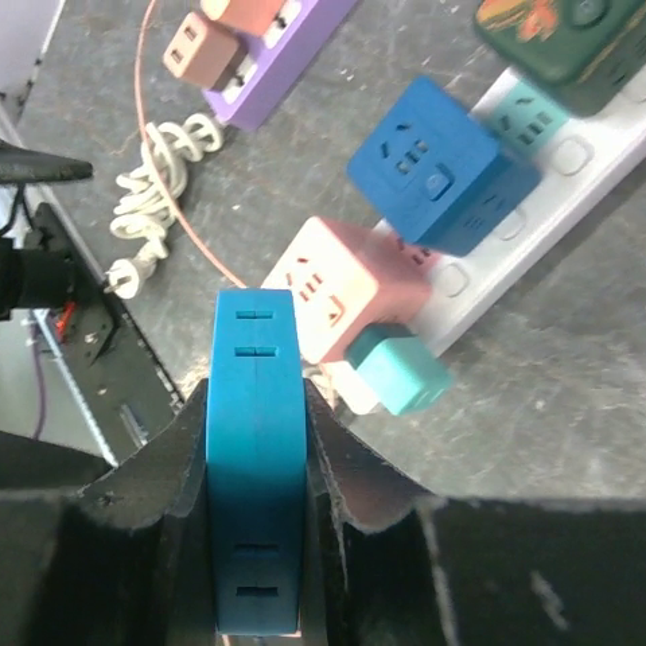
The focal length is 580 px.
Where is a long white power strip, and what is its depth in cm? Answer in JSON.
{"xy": [598, 147], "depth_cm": 27.3}
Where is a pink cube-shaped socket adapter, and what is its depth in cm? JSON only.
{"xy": [357, 283], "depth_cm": 29.3}
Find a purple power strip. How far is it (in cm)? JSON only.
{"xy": [281, 61], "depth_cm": 40.7}
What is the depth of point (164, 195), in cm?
48.6
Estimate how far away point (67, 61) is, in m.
0.64
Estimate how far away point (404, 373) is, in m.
0.29
